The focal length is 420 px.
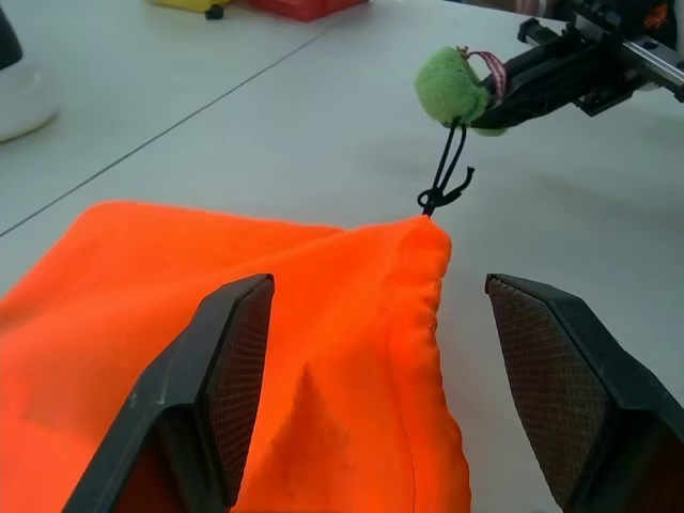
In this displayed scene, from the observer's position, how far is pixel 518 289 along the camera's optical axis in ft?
0.29

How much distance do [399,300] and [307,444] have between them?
5.4 centimetres

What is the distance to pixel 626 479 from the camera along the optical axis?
6.1cm

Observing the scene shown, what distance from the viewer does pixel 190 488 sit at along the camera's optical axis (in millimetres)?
62

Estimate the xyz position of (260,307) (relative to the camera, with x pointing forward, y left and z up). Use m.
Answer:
(0.091, 0.018, -0.011)

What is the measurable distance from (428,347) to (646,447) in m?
0.07

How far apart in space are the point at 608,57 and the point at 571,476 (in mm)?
233

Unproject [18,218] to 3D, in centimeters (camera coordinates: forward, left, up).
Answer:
(23.9, 18.5, 2.2)

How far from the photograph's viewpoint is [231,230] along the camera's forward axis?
19.9 centimetres

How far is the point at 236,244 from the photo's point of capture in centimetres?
19.4

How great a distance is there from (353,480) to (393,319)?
0.05m

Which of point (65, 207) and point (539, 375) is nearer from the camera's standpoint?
point (539, 375)

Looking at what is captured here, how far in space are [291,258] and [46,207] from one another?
0.17 m

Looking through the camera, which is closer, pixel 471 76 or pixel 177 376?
pixel 177 376

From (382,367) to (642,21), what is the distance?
0.714ft

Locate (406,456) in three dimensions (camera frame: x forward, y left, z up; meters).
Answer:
(0.119, -0.018, -0.057)

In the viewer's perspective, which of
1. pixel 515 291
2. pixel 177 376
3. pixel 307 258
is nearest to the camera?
pixel 177 376

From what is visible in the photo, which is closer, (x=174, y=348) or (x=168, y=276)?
(x=174, y=348)

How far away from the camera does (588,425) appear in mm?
64

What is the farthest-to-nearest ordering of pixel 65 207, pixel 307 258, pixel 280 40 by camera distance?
1. pixel 280 40
2. pixel 65 207
3. pixel 307 258

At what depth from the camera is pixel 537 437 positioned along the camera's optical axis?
0.08m

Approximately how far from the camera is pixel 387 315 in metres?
0.14

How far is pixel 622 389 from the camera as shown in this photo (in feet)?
0.20
